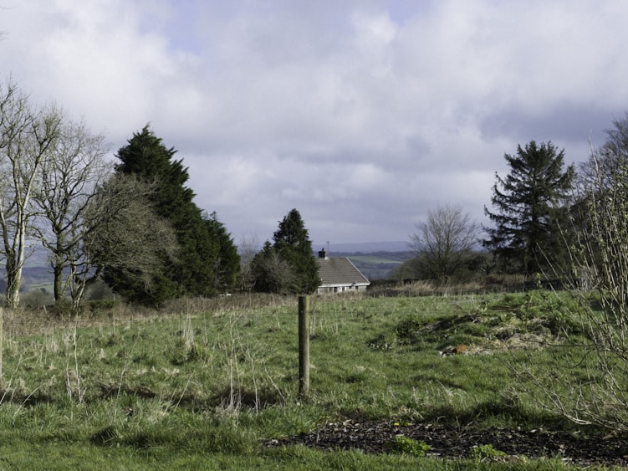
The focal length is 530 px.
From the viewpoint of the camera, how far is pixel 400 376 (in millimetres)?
8809

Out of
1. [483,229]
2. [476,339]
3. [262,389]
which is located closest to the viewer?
[262,389]

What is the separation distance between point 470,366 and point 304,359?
3373mm

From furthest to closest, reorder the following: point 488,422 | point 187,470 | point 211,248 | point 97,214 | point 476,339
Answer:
point 211,248, point 97,214, point 476,339, point 488,422, point 187,470

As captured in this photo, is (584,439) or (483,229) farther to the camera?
(483,229)

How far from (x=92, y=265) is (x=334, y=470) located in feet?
87.7

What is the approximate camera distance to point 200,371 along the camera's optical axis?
9.23 metres

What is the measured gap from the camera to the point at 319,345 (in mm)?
11666

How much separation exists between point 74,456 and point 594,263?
5377mm

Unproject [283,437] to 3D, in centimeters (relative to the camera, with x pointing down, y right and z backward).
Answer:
(212, -33, -553)

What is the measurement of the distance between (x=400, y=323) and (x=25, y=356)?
856 centimetres

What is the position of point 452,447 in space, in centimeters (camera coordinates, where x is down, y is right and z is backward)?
(198, 129, -507)

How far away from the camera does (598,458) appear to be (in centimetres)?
475

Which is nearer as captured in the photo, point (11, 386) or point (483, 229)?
point (11, 386)

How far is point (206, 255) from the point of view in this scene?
115ft

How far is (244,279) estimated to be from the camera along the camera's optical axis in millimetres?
44465

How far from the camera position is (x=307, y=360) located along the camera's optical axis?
728 cm

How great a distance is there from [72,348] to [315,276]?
120 feet

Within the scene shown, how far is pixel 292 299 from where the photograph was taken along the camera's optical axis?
2849 cm

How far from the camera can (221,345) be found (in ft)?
37.5

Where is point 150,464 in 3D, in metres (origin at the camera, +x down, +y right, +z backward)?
(2.08, -1.49, -4.70)

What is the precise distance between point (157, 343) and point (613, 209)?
9.73 m

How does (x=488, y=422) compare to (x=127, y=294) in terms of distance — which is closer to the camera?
(x=488, y=422)
